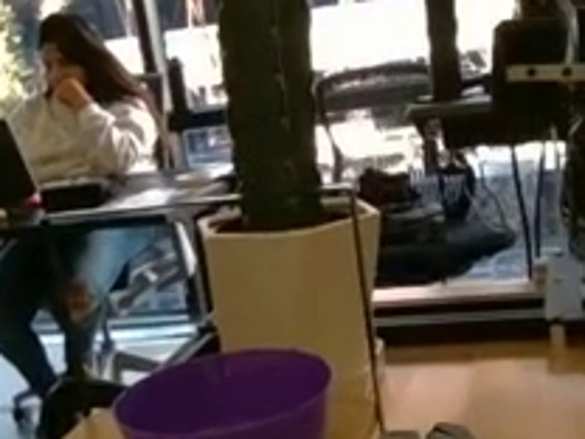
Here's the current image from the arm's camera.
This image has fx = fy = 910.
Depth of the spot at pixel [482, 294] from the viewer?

84.4 cm

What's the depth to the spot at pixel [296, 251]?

62.8 cm

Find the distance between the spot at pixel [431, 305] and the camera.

83.2 cm

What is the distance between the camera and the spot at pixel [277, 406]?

56.2 cm

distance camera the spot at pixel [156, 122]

279.8 cm

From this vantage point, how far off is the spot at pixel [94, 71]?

271.2 cm

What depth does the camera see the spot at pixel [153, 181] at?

240.6 cm

